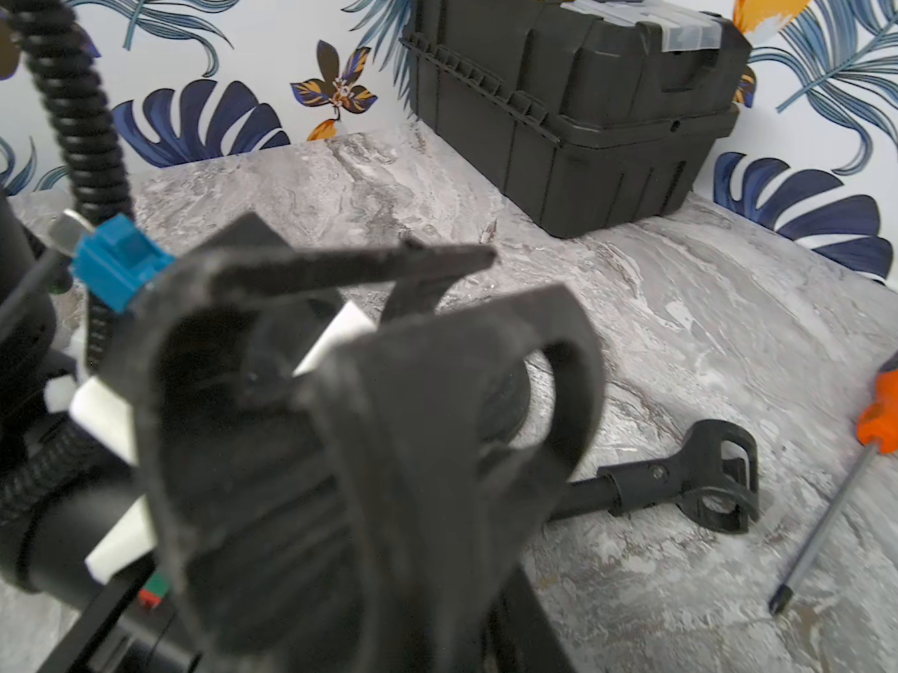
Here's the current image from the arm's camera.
Q: Should the camera swing left or right to bring the shaft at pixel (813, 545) toward the centre of the view?
A: right
Q: To approach the shaft from its side facing away from the gripper, should you come in from the left or right, in the camera's view?
A: right
